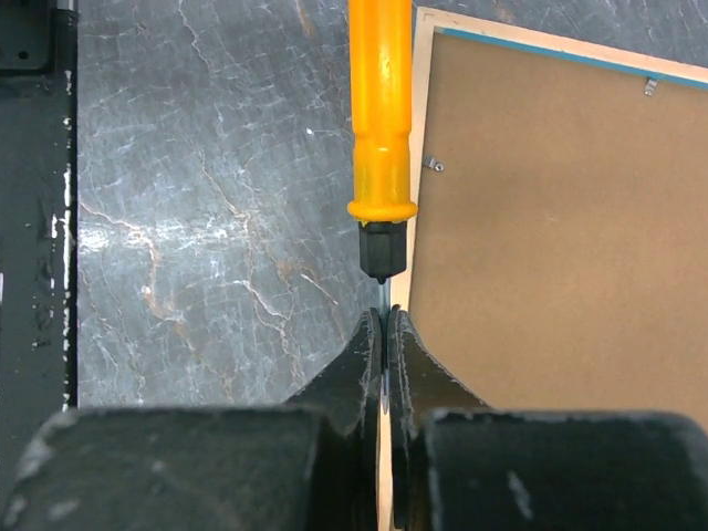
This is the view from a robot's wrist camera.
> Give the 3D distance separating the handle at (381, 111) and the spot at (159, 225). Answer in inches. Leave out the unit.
10.4
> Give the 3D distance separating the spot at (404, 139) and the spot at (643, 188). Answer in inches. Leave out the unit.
13.4
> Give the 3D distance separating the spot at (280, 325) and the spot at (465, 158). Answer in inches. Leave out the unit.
7.4
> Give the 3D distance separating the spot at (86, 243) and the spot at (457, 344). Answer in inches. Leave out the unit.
10.4
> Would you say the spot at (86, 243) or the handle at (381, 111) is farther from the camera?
spot at (86, 243)
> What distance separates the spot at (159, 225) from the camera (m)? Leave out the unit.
0.343
